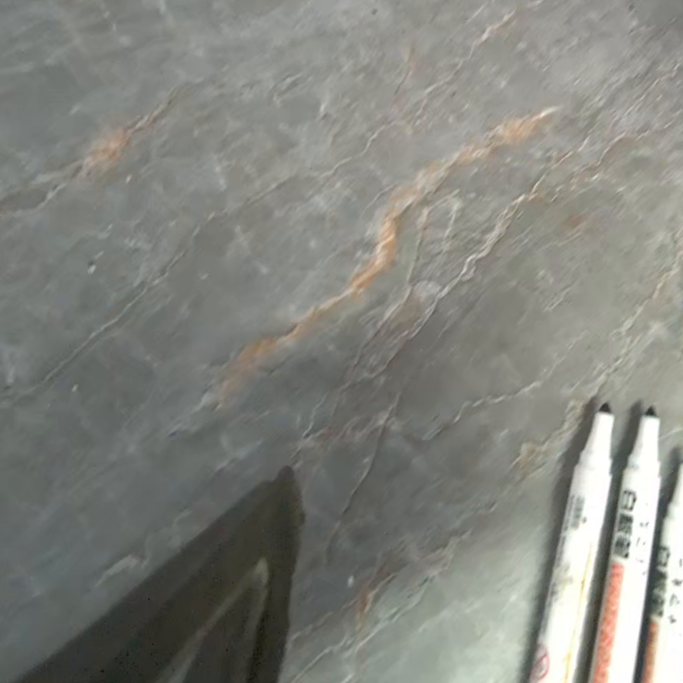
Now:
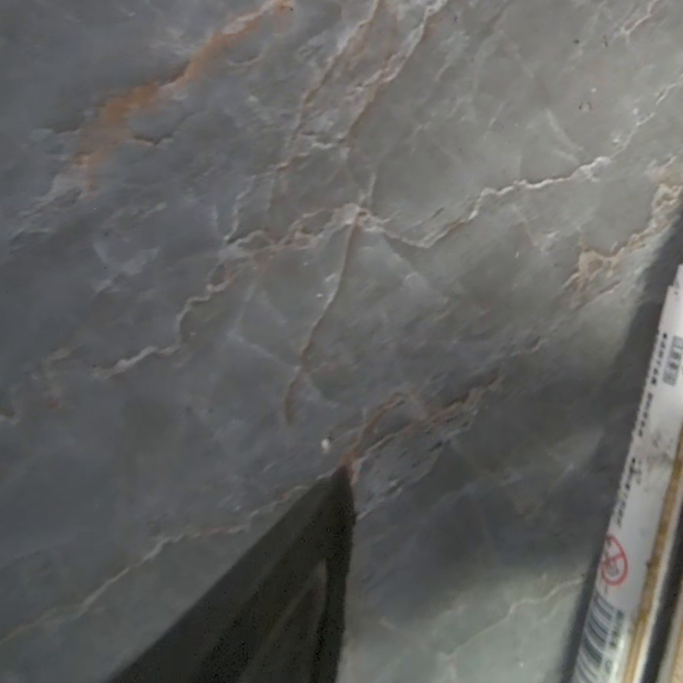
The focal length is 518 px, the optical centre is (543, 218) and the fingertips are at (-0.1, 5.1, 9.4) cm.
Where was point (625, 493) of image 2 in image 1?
[548, 610]
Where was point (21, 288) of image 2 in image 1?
[169, 467]
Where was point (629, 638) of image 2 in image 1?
out of view
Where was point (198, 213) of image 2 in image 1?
[289, 417]
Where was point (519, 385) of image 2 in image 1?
[481, 536]
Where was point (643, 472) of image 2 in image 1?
[559, 591]
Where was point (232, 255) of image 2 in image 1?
[306, 445]
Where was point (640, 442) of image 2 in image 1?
[557, 572]
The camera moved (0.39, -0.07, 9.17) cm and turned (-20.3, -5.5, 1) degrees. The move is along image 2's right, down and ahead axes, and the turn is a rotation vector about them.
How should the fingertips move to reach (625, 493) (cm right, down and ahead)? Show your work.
In image 1: (548, 610)
Lens distortion: small, but non-square pixels can throw off triangulation
Depth by eye ≈ 11.3 cm
Right of the camera ≈ 1.8 cm
Down from the camera ≈ 5.6 cm
From the fingertips = (right, down, depth) - fingertips = (1.8, 5.6, 11.3) - (-0.1, 5.1, 9.4) = (1.9, 0.5, 1.9) cm
Is that point where the fingertips would close? maybe
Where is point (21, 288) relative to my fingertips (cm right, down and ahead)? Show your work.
In image 1: (169, 467)
Lens distortion: small
With the camera's turn undone = (169, 467) rotated by (20.3, 5.5, -1) degrees = (272, 264)
Disparity in x = 272 - 21 = 251 px
Pixels from centre = 272 - 543 = -271 px
Depth = (focal length * move right - pixels from centre * move ahead) / disparity = (518 * 0.39 - (-271) * 9.17) / 251 = (202.02 - (-2485.07)) / 251 = 2687.09 / 251 = 10.7 cm
Right of the camera = (x - centre x) * depth / focal length = (21 - 543) * 10.7 / 518 = -10.8 cm
Down from the camera = (y - centre y) * depth / focal length = (288 - 218) * 10.7 / 518 = 1.4 cm
From the fingertips = (right, down, depth) - fingertips = (-10.8, 1.4, 10.7) - (-0.1, 5.1, 9.4) = (-10.7, -3.7, 1.3) cm
Is that point where the fingertips would close? no
